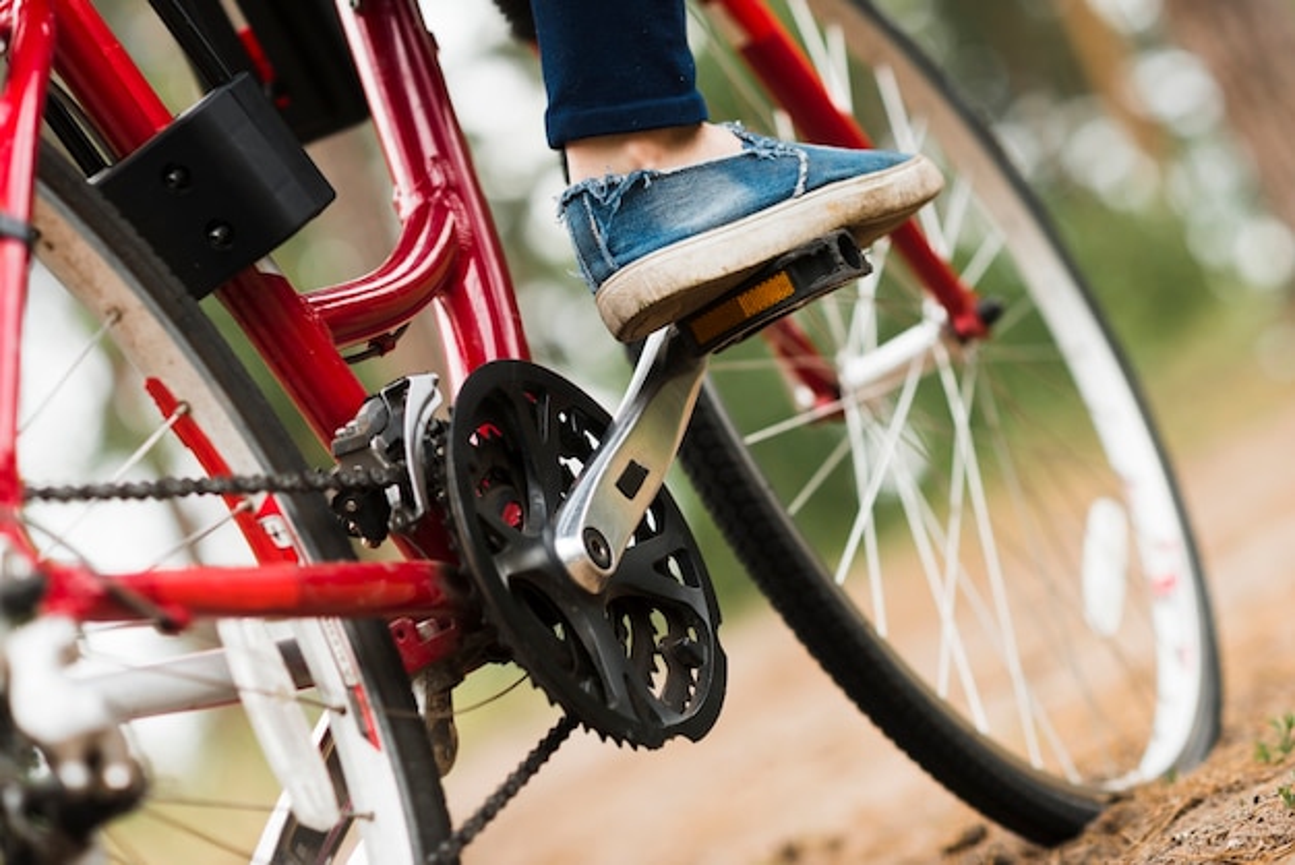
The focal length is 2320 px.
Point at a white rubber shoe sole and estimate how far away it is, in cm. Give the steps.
Pixel: (760, 243)
Edge pixels: (598, 309), (938, 172)
Apparent size = sqrt((938 - 598)^2 + (309 - 172)^2) = 367 px
Actual size ≈ 18.3 cm
Depth = focal length * actual size / apparent size = 2320 * 18.3 / 367 = 115.7 cm
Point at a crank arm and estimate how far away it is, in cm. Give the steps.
Pixel: (629, 460)
Edge pixels: (576, 582), (685, 342)
Apparent size = sqrt((685 - 576)^2 + (582 - 342)^2) = 264 px
Actual size ≈ 13.4 cm
Depth = focal length * actual size / apparent size = 2320 * 13.4 / 264 = 117.8 cm
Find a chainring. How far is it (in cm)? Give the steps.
Pixel: (536, 601)
Edge pixels: (470, 377), (689, 737)
Apparent size = sqrt((689 - 470)^2 + (737 - 377)^2) = 421 px
Actual size ≈ 20.5 cm
Depth = focal length * actual size / apparent size = 2320 * 20.5 / 421 = 113.0 cm
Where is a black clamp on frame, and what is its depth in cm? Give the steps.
Pixel: (218, 187)
Edge pixels: (137, 228), (298, 143)
Apparent size = sqrt((298 - 137)^2 + (228 - 143)^2) = 182 px
Actual size ≈ 8.9 cm
Depth = focal length * actual size / apparent size = 2320 * 8.9 / 182 = 113.5 cm
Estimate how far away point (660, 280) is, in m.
1.143
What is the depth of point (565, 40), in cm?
114.8
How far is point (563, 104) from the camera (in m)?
1.160
